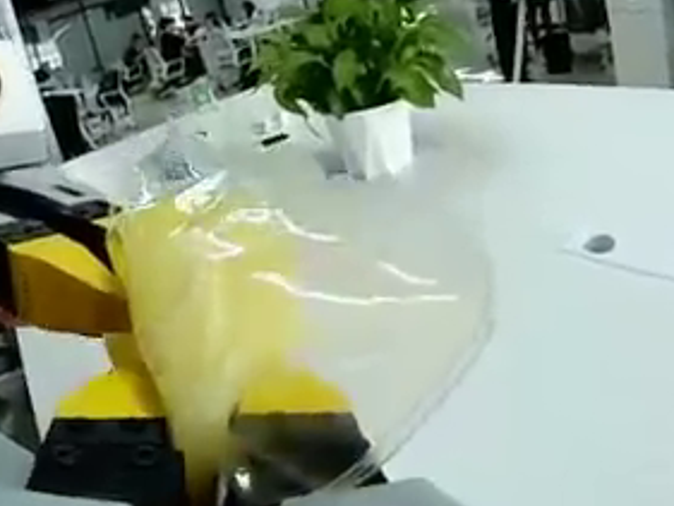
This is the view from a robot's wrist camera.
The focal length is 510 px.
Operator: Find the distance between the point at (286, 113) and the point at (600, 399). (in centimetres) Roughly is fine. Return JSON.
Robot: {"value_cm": 122}
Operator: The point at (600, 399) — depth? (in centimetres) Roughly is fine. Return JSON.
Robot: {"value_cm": 38}
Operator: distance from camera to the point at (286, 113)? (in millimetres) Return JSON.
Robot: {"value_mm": 1419}
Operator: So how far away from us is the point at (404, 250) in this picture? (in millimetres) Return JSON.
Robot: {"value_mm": 660}
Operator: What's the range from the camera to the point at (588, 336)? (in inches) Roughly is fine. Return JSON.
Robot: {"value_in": 18}
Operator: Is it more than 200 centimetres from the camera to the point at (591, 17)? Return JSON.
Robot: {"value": true}
